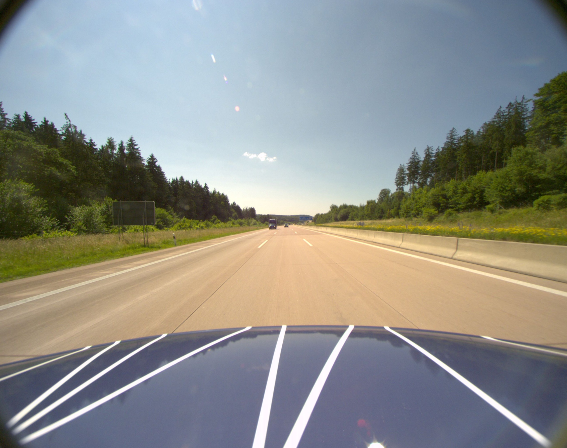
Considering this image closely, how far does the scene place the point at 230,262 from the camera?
352 inches

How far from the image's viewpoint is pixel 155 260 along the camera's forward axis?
9.94m

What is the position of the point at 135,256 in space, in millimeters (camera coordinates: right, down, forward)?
(-8782, 1765, 11688)

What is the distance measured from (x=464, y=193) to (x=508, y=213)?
17.3m

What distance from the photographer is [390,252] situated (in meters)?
10.3

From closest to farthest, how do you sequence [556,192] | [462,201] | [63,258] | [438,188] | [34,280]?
[34,280]
[63,258]
[556,192]
[462,201]
[438,188]

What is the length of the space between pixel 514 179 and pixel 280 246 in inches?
1717

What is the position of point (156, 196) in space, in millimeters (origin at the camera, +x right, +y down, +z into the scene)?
(-43120, -9862, 67104)

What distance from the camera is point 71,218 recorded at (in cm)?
2903

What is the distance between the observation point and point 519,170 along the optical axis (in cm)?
3250

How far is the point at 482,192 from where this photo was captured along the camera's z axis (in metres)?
41.6

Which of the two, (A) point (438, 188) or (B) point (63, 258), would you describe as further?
(A) point (438, 188)

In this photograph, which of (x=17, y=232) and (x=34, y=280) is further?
(x=17, y=232)

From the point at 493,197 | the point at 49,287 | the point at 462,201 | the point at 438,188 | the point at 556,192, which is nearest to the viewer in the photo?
the point at 49,287

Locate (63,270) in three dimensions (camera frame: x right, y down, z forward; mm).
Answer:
(-9328, 1859, 8400)

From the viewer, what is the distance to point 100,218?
33.6 meters

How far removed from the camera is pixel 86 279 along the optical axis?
664cm

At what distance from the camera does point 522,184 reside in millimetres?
32979

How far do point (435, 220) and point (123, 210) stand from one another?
51.5 meters

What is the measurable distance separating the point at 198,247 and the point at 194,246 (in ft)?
3.17

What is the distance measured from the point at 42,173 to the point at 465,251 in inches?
1844

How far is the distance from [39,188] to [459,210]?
245ft

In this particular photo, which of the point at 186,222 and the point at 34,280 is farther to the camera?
the point at 186,222
